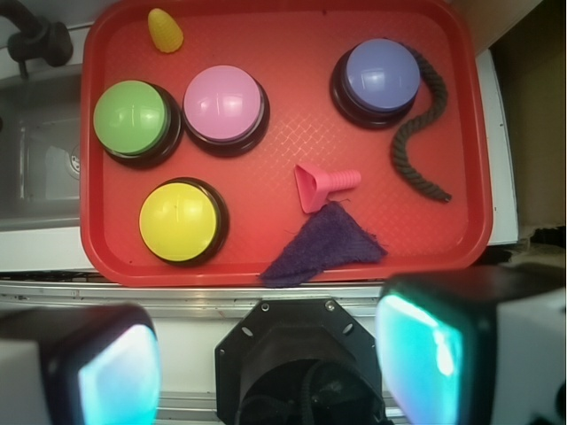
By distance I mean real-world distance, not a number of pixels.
[INFO] the point at column 271, row 310–the point at column 61, row 46 distance: 35 cm
[INFO] the point at column 142, row 21–the point at column 100, row 159 distance: 16 cm
[INFO] the point at column 326, row 267–the point at column 250, row 147 distance: 14 cm
[INFO] the point at column 250, row 147 z-depth: 29 cm
[INFO] depth reading for the point at column 326, row 267: 28 cm
[INFO] depth of the point at column 100, row 159: 29 cm
